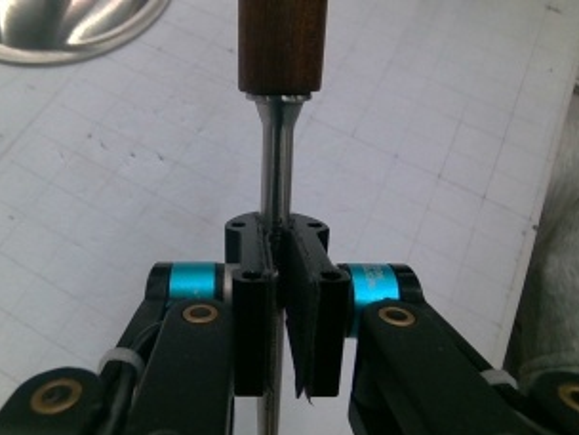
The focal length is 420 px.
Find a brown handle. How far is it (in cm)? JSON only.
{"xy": [280, 23], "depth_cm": 8.0}
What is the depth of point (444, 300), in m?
0.18
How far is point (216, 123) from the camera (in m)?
0.22
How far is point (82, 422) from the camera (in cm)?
5.0
